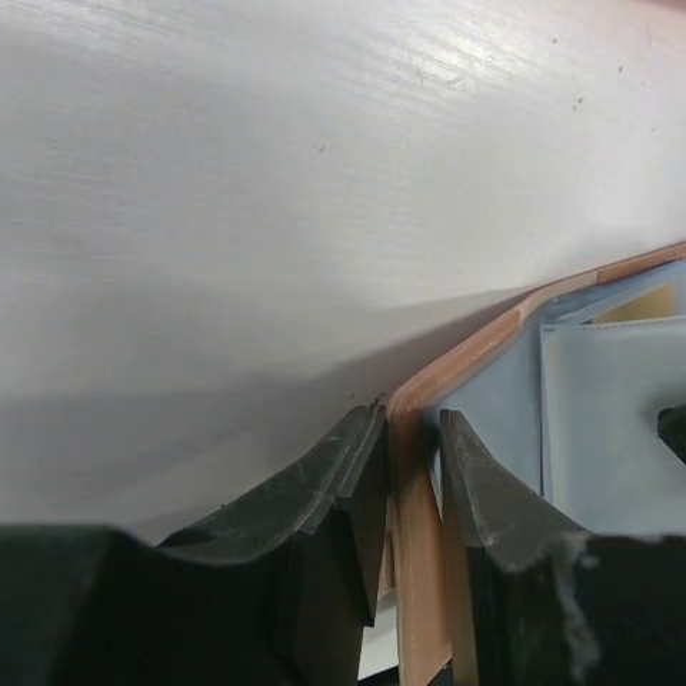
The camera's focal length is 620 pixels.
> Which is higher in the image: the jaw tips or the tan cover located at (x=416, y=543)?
the jaw tips
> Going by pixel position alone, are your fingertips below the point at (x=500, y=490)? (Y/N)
N
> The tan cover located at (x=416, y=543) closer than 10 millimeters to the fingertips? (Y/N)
N
